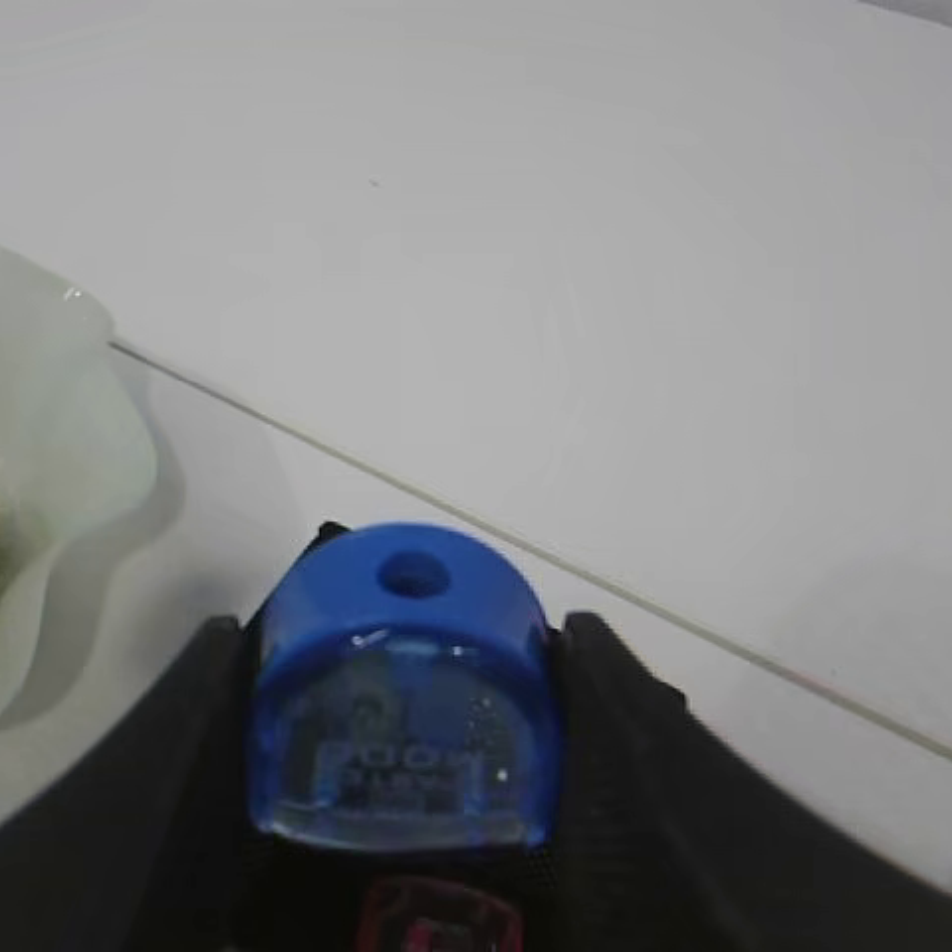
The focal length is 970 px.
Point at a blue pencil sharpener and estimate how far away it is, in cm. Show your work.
Position in the image: (407, 714)
Edge pixels: (404, 526), (404, 851)
Apparent size = 851 − 526 = 325 px
True size ≈ 3.8 cm
Distance = focal length × true size ÷ apparent size = 970 × 3.8 ÷ 325 = 11.3 cm
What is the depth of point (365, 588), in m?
0.104
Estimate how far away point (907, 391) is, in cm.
39.3
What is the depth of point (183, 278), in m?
0.409
